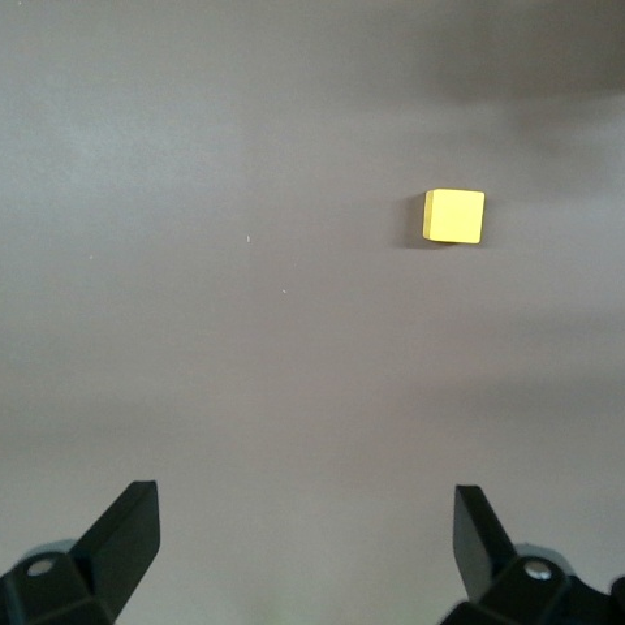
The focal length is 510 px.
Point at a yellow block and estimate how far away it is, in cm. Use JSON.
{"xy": [452, 211], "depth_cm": 48.6}
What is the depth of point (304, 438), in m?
0.588
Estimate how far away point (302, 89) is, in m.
0.512
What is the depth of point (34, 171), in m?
0.529
